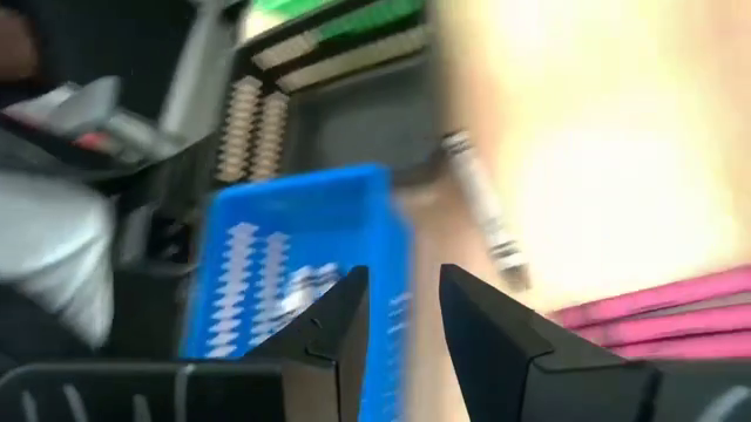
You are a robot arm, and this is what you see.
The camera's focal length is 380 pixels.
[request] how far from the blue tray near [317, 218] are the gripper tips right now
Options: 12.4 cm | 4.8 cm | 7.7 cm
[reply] 12.4 cm
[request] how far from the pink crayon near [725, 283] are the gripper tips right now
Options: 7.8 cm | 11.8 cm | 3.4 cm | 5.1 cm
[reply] 11.8 cm
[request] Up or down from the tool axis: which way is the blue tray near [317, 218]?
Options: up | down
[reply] down
